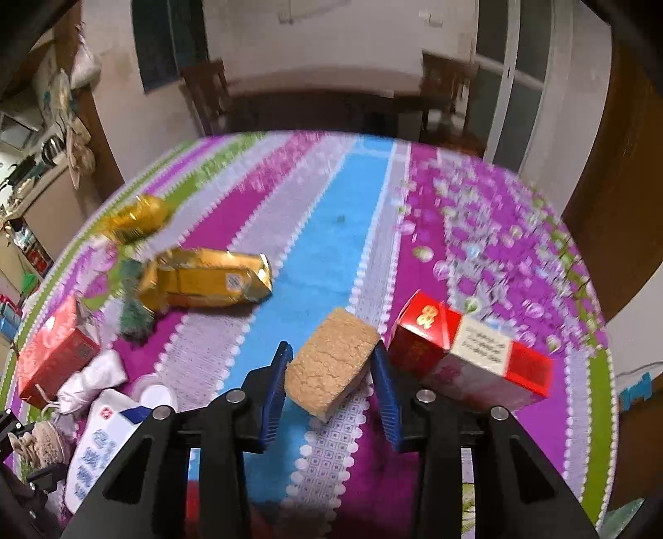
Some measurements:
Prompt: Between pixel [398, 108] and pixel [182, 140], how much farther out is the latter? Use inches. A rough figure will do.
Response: 26

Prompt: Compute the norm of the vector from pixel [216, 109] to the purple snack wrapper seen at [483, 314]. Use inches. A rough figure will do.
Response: Not in frame

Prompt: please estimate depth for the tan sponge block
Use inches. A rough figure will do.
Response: 4

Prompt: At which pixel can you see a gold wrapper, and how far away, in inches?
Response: [206, 283], 7 in

